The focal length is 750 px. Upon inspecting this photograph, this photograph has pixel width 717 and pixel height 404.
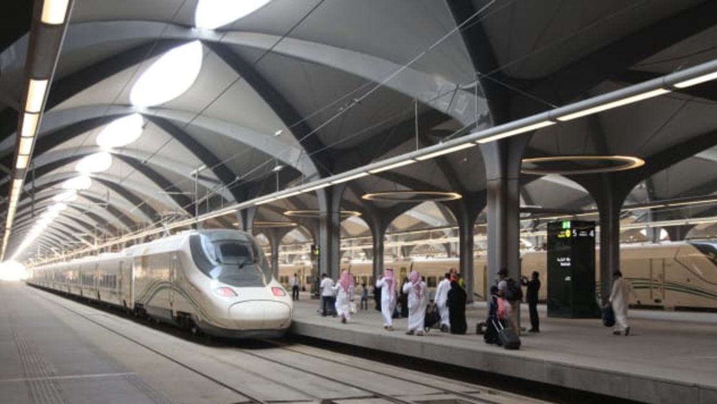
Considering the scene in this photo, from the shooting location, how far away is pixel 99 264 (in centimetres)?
3966

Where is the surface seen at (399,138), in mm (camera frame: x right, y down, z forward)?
(1657, -2584, 30156)

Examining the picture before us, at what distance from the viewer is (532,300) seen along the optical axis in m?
19.1

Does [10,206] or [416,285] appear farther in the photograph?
[10,206]

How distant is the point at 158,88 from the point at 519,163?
20.0 m

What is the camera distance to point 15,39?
11.9 m

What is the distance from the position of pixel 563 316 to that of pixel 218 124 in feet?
63.5

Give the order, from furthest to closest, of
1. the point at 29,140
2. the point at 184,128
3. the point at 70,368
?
the point at 184,128, the point at 29,140, the point at 70,368

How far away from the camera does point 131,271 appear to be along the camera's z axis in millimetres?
29766

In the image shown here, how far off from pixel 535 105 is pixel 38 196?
182ft

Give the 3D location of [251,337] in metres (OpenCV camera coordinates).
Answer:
(-2.77, 3.52, 19.36)

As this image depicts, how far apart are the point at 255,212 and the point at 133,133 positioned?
28.5ft

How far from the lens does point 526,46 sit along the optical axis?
19859mm

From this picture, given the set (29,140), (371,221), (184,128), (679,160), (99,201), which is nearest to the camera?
(29,140)

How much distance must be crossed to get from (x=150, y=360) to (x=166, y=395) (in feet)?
16.7

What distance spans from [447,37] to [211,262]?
890 cm

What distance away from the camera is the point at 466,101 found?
22.0 m

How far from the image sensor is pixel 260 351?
19250mm

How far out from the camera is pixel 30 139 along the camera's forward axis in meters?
17.4

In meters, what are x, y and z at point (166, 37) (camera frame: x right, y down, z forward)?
(-6.92, -5.93, 26.88)

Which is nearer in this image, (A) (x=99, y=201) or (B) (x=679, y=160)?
(B) (x=679, y=160)

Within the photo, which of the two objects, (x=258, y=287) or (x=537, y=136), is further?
(x=537, y=136)

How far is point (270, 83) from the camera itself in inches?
1168
